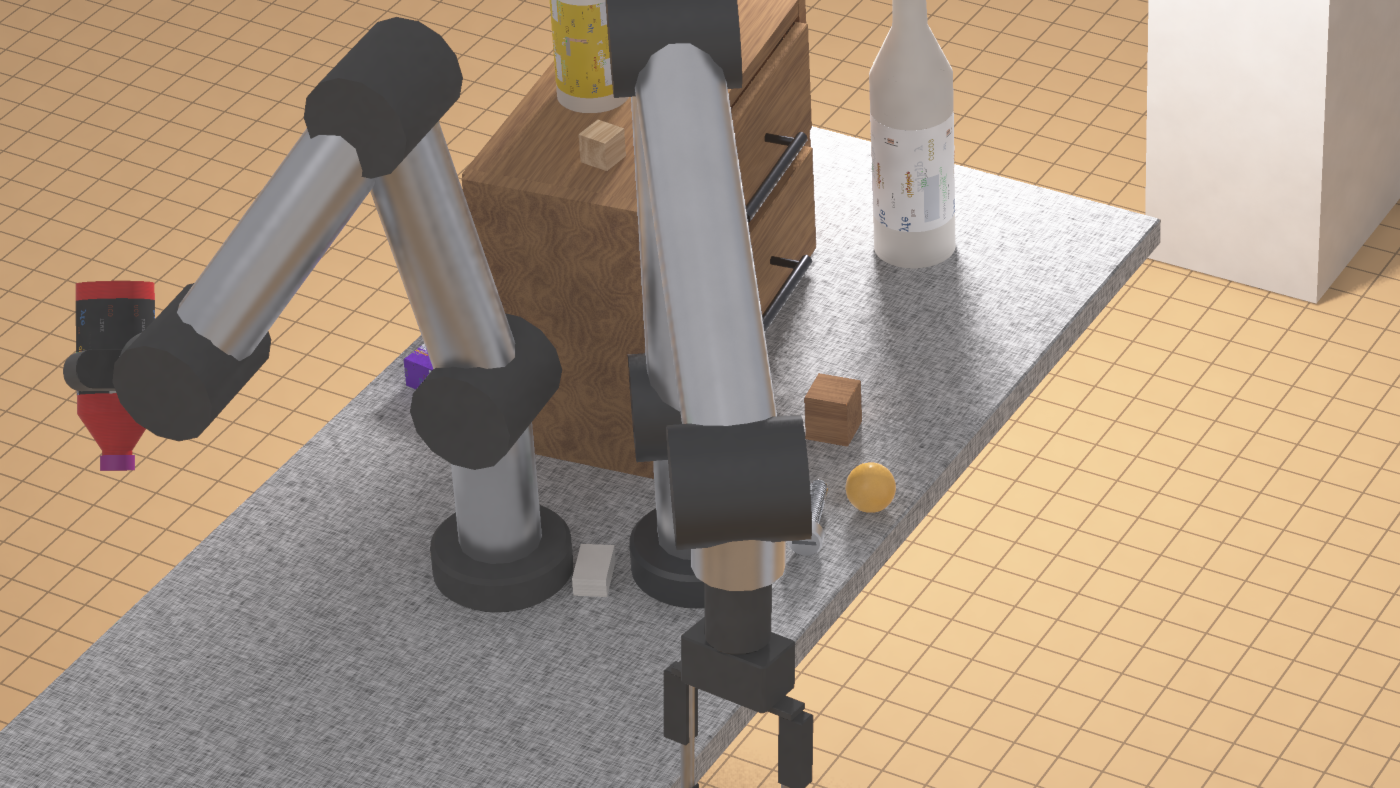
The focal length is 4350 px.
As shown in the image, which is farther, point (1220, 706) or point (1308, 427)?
point (1308, 427)

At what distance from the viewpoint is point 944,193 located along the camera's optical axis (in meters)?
3.977

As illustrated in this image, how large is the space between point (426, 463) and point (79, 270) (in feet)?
4.832

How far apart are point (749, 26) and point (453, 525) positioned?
0.531 metres

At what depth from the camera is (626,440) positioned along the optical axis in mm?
3753

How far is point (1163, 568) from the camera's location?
460.9cm

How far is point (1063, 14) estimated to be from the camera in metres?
5.543

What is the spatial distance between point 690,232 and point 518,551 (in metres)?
0.571

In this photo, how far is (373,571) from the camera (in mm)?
3679

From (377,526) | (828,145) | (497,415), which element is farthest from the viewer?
(828,145)

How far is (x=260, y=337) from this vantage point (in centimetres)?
347.2

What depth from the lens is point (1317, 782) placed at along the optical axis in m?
4.319

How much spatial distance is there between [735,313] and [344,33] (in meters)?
2.568

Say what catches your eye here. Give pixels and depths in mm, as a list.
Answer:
- ball (870, 487): 3684 mm

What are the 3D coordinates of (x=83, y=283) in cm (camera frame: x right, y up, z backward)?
(-52.7, 9.4, -371.7)

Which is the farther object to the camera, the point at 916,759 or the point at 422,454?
the point at 916,759

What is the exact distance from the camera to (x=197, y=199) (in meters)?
5.285

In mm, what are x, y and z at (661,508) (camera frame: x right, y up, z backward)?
(-32, -95, -3602)
